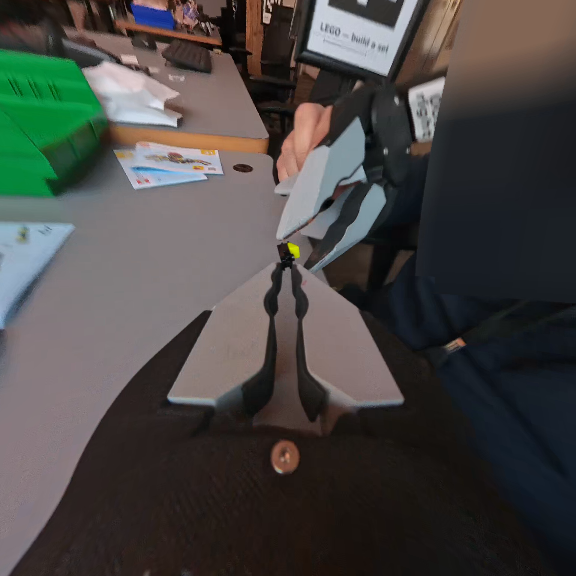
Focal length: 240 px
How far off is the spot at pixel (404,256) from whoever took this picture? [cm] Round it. 69 cm
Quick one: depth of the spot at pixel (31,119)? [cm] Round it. 37 cm
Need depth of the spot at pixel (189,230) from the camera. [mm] 289 mm
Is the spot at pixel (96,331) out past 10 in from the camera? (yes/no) no
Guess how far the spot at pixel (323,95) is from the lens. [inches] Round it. 45 in
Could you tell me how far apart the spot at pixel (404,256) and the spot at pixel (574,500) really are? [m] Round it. 0.59 m
